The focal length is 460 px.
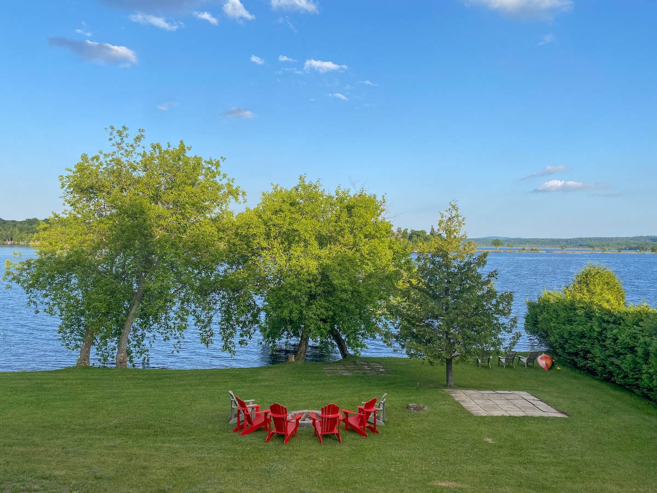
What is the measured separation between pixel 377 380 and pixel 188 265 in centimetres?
1201

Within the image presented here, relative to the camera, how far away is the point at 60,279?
24.1 metres

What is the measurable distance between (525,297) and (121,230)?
56.8m

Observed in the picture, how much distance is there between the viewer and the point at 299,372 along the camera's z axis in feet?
72.6

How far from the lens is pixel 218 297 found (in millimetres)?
28734

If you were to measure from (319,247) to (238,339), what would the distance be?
1932 cm

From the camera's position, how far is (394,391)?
18125 mm

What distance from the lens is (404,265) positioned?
28.1m

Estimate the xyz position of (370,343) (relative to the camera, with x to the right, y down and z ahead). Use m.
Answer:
(3.60, 8.20, 39.44)

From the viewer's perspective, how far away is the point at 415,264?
20453 millimetres

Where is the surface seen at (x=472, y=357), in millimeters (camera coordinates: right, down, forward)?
(5718, 4416, 18422)

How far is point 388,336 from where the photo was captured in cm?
1967

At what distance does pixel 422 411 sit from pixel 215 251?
14.6 m

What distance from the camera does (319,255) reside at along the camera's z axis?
2553 cm

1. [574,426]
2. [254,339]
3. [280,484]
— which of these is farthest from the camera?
[254,339]

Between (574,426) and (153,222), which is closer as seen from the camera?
(574,426)

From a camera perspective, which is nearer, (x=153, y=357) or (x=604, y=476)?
(x=604, y=476)

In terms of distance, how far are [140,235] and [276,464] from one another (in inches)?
658

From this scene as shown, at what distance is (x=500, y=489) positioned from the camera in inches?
366

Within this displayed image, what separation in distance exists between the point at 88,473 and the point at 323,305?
16.1 meters

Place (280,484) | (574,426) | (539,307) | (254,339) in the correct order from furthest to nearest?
(254,339), (539,307), (574,426), (280,484)

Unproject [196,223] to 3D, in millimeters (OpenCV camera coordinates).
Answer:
(-7166, -1237, 25297)

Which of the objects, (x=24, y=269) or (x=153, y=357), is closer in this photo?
(x=24, y=269)
